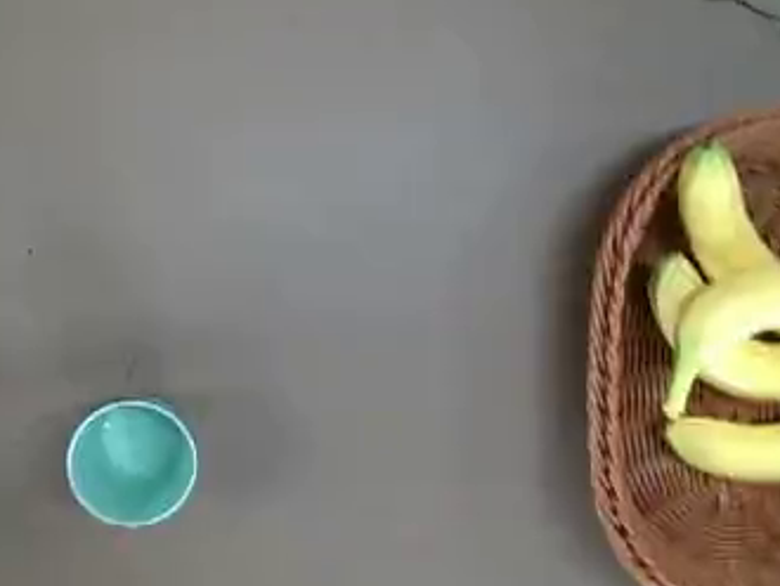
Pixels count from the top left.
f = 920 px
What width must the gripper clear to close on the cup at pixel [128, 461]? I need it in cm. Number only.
8.2
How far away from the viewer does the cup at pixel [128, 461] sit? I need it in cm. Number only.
59.7
